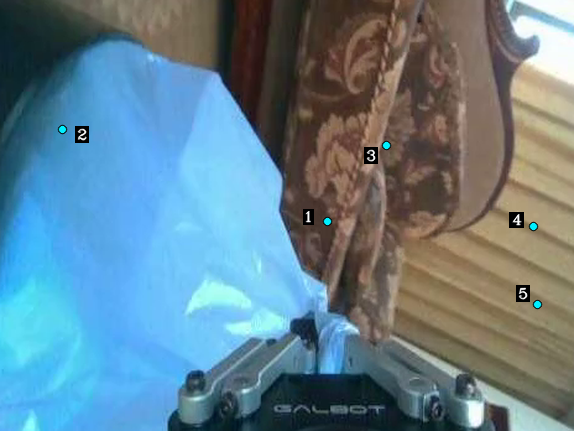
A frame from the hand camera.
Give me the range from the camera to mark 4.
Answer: I'd say 251.8 centimetres.
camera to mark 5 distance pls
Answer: Estimated at 275.9 centimetres.
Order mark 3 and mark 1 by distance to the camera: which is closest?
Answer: mark 1
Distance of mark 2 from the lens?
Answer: The depth is 25.6 centimetres.
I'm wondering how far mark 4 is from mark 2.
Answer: 283.9 centimetres
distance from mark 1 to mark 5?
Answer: Around 242.7 centimetres, point to point.
